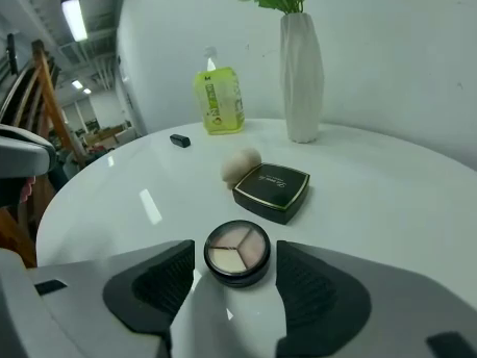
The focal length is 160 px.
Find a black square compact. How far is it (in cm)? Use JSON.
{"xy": [271, 189], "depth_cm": 15.5}
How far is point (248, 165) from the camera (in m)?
0.19
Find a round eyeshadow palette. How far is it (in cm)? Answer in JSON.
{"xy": [235, 252], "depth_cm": 10.9}
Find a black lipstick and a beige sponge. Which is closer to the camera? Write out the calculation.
Black lipstick: pixel (180, 141), depth ≈ 36.0 cm
Beige sponge: pixel (240, 163), depth ≈ 19.1 cm
Comparison: 19.1 < 36.0
Closer to the camera: beige sponge
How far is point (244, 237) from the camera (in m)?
0.12
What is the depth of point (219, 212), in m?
0.17
